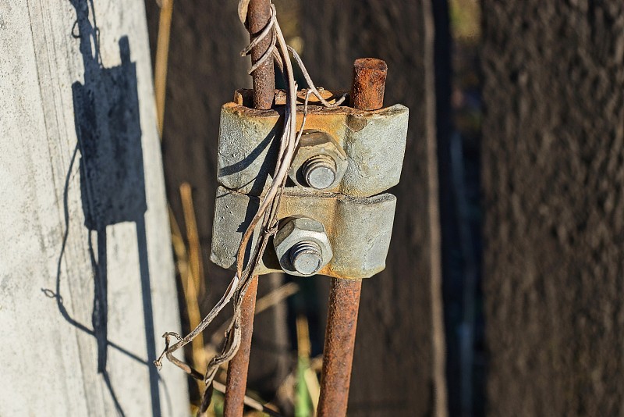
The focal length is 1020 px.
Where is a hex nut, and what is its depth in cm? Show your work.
Position in the image: (318, 162)
Opposite edges: (315, 189), (320, 131)
Apparent span = sqrt((320 - 315)^2 + (189 - 131)^2) = 58 px
True span ≈ 1.8 cm
Distance from the camera = focal length * true span / apparent span = 1020 * 1.8 / 58 = 31.7 cm
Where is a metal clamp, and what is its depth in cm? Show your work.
Position in the image: (313, 188)
Opposite edges: (217, 194), (398, 180)
Apparent span = sqrt((398 - 217)^2 + (194 - 180)^2) = 182 px
True span ≈ 5.8 cm
Distance from the camera = focal length * true span / apparent span = 1020 * 5.8 / 182 = 32.5 cm
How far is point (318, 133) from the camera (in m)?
0.32
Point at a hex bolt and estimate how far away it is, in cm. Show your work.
Position in the image: (303, 246)
Opposite edges: (288, 219), (316, 272)
Apparent span = sqrt((316 - 288)^2 + (272 - 219)^2) = 60 px
True span ≈ 1.9 cm
Distance from the camera = focal length * true span / apparent span = 1020 * 1.9 / 60 = 32.3 cm
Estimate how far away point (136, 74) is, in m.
0.39
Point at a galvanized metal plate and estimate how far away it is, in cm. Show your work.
Position in the image: (341, 123)
Opposite edges: (219, 147), (405, 145)
Apparent span = sqrt((405 - 219)^2 + (147 - 145)^2) = 186 px
True span ≈ 5.9 cm
Distance from the camera = focal length * true span / apparent span = 1020 * 5.9 / 186 = 32.4 cm
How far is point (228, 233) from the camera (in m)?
0.34
